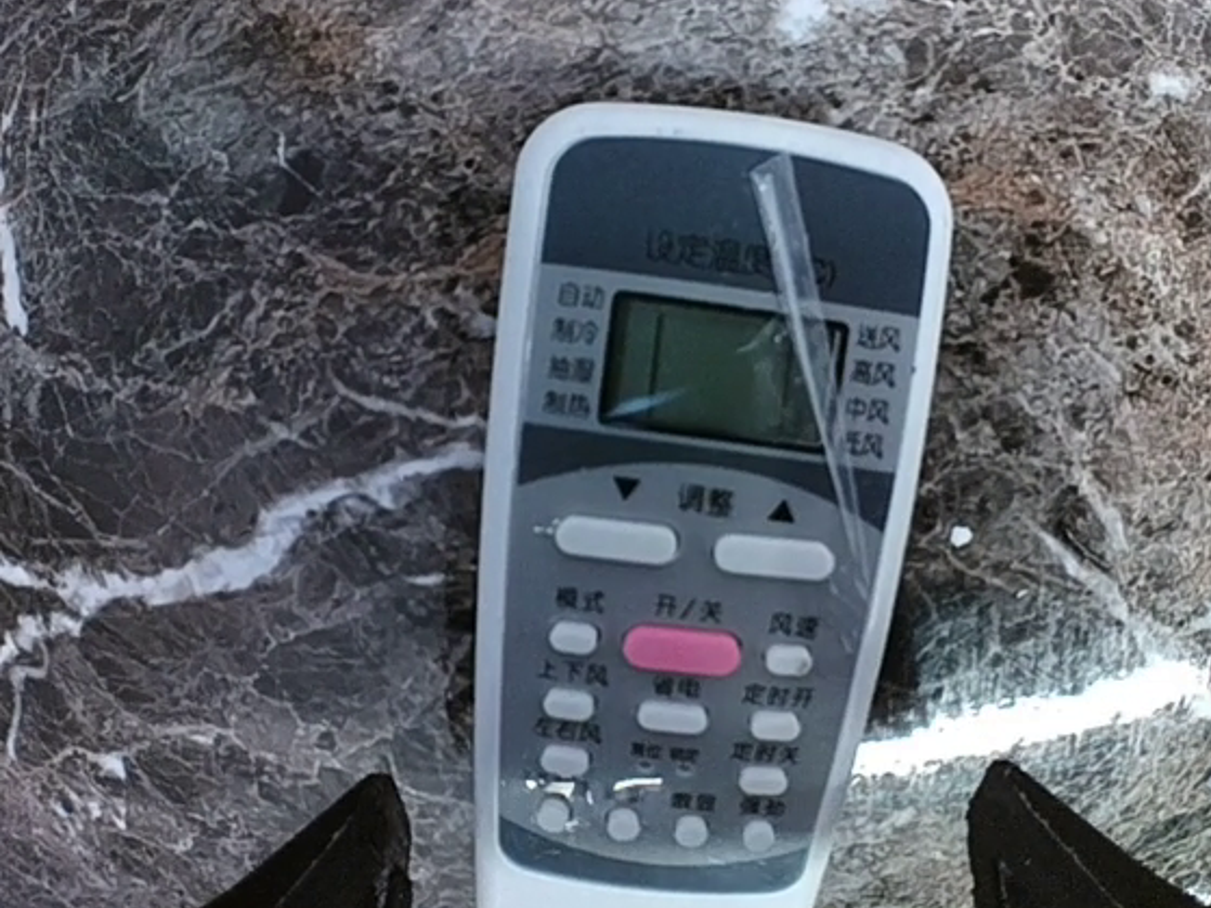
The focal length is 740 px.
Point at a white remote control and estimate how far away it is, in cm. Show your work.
Position in the image: (681, 631)
Endpoints: (483, 513), (901, 556)
Span in pixels = √((901 - 483)² + (556 - 513)²) = 420 px
Physical span ≈ 5.2 cm
Distance from the camera = focal length × physical span / span in pixels = 740 × 5.2 / 420 = 9.2 cm
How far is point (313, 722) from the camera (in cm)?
11.0
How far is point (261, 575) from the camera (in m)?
0.107
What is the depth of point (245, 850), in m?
0.115
